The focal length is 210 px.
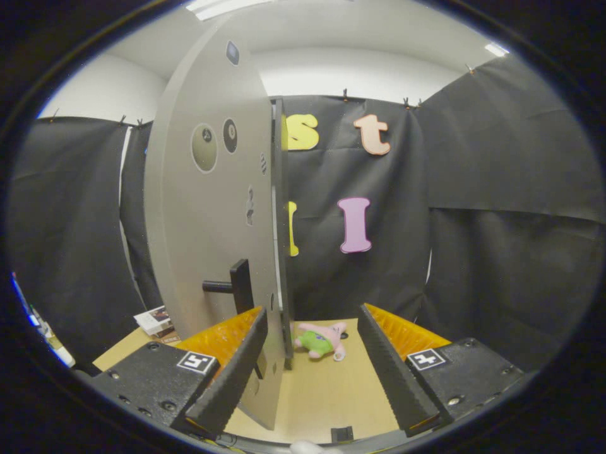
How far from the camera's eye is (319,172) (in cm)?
99.0

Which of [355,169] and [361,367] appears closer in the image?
[361,367]

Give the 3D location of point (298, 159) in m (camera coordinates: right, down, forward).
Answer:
(-0.021, -0.390, 0.987)

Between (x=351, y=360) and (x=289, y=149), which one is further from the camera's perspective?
(x=289, y=149)

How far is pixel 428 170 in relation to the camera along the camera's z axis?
3.079ft

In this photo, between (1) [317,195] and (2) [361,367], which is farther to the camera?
(1) [317,195]

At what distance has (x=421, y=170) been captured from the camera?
964 millimetres

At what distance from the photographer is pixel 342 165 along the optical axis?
0.981m

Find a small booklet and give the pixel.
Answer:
(154, 320)

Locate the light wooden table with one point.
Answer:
[329, 398]

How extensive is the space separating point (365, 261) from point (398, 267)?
20.1 centimetres

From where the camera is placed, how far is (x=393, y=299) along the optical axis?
105.0 cm

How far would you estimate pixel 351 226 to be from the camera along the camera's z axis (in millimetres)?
1006

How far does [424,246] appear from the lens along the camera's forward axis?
3.286 feet

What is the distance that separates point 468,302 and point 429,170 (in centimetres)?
81.3

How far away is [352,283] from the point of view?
1037 mm

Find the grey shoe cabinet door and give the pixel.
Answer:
(209, 208)

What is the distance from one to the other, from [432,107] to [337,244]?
40.91 inches

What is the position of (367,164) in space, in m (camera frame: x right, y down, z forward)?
(0.326, -0.367, 0.982)

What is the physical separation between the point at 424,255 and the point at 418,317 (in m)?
0.468
